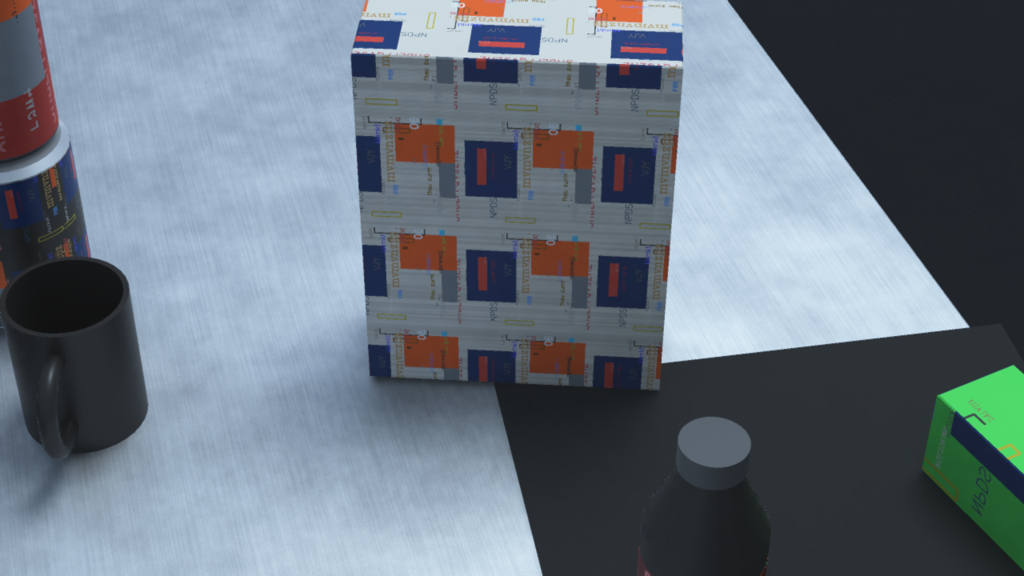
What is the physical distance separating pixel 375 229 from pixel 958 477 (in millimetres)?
325

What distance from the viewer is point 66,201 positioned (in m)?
1.016

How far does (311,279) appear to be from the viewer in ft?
3.566

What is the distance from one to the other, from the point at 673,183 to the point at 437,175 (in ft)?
0.391

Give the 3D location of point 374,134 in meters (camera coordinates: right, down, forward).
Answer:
(-0.068, -0.077, 0.915)

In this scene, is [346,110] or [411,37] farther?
[346,110]

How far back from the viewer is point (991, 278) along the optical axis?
2.462m

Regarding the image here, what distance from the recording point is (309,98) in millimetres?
1238

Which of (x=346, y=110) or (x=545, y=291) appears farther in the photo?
(x=346, y=110)

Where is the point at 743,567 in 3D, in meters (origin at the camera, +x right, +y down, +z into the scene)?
(0.097, 0.117, 0.765)

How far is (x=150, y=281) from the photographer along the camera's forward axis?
1085 mm

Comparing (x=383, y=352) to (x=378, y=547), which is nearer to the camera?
(x=378, y=547)

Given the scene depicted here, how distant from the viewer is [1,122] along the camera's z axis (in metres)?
0.968

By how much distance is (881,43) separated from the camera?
115.19 inches

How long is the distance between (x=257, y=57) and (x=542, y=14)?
0.411m

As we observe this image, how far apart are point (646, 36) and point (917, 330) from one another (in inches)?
10.67

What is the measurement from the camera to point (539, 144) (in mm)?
912
